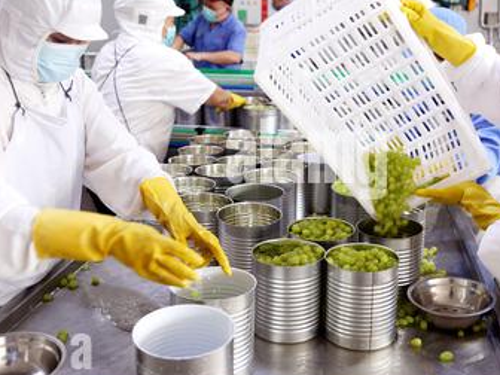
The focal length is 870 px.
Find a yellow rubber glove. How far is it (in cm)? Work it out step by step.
Location: (115, 244)
Edge pixels: (33, 225), (204, 265)
Size in the image = sqrt((204 - 33)^2 + (265 - 225)^2) = 176 px
Physical size: about 32.1 cm
Depth = focal length * physical size / size in the image = 870 * 32.1 / 176 = 158.7 cm
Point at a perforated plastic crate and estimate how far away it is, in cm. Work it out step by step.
Location: (365, 81)
Edge pixels: (290, 6), (457, 182)
Size in the image = sqrt((457 - 290)^2 + (182 - 6)^2) = 243 px
Physical size: about 54.4 cm
Depth = focal length * physical size / size in the image = 870 * 54.4 / 243 = 194.8 cm
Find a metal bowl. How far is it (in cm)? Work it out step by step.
Location: (451, 301)
Edge pixels: (406, 293), (493, 307)
Size in the image = sqrt((493 - 406)^2 + (307 - 293)^2) = 88 px
Physical size: about 19.3 cm
Depth = focal length * physical size / size in the image = 870 * 19.3 / 88 = 190.8 cm
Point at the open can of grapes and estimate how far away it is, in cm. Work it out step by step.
Location: (360, 296)
Edge pixels: (360, 243), (362, 350)
Size in the image = sqrt((362 - 360)^2 + (350 - 243)^2) = 107 px
Physical size: about 21.1 cm
Depth = focal length * physical size / size in the image = 870 * 21.1 / 107 = 171.6 cm
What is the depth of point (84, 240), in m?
1.562
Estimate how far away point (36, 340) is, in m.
1.582
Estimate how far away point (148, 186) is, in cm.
203.7
